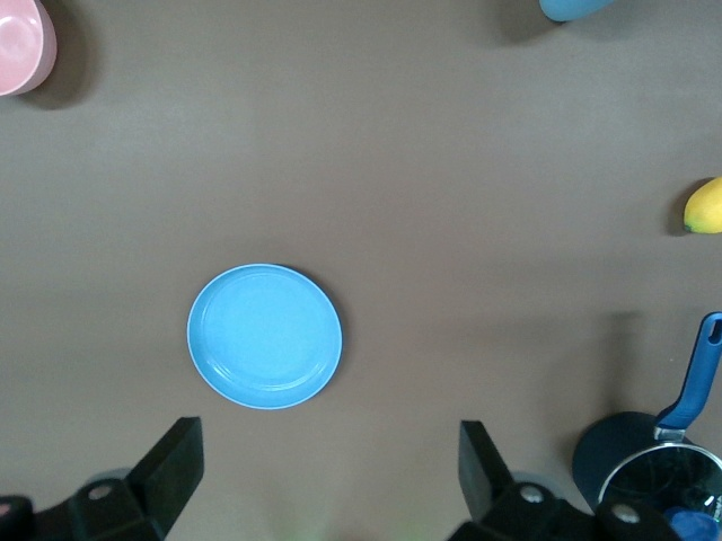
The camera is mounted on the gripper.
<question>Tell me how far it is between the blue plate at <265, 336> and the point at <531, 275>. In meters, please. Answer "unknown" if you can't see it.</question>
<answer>0.356</answer>
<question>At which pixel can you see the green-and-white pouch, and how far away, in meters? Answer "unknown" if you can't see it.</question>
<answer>unknown</answer>
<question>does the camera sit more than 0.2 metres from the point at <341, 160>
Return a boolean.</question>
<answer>True</answer>
